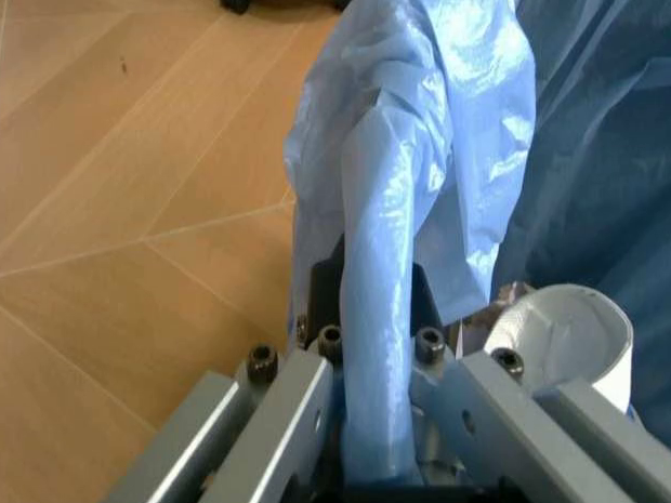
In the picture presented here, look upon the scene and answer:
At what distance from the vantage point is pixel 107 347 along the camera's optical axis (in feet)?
1.408

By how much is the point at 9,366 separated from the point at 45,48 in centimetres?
43.4

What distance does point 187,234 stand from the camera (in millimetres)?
504

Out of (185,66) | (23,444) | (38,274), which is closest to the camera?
(23,444)

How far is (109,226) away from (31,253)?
0.310 ft

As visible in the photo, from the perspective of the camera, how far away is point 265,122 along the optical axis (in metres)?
0.607

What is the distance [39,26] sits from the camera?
2.047 feet

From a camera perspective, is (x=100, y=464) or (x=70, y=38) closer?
(x=100, y=464)

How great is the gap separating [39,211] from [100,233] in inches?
3.49

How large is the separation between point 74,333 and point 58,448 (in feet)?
0.329

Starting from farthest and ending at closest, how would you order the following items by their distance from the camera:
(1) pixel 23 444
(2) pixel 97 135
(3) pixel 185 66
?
(3) pixel 185 66 → (2) pixel 97 135 → (1) pixel 23 444

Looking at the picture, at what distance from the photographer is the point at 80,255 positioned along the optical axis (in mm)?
470

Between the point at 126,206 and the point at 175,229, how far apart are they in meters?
0.080

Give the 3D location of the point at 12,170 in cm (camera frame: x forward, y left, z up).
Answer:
(50.6, 46.9, 8.9)

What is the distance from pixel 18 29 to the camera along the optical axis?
614mm

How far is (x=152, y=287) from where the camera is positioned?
466mm

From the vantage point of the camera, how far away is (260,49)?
0.680 meters

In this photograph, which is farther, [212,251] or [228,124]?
[228,124]

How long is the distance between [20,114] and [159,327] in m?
0.369

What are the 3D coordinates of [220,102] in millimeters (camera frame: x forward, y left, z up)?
(612, 200, 195)

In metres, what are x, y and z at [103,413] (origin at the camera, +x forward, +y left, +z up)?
(0.400, 0.267, -0.140)

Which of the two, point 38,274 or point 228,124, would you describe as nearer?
point 38,274

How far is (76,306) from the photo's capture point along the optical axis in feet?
1.455
